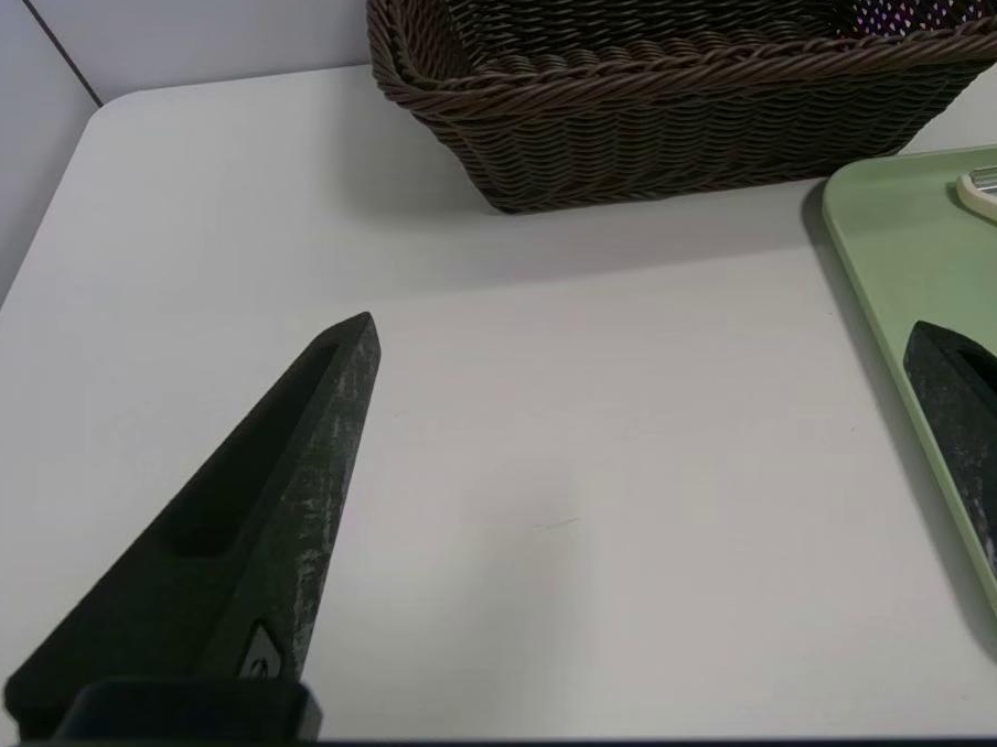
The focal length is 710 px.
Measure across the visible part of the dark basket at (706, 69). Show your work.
True span ≈ 26.5 cm
Opposite edges: (378, 87), (966, 87)
Span in pixels = 966 - 378 = 588 px
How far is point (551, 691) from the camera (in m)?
0.245
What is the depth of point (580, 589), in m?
0.266
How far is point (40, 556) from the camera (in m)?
0.284
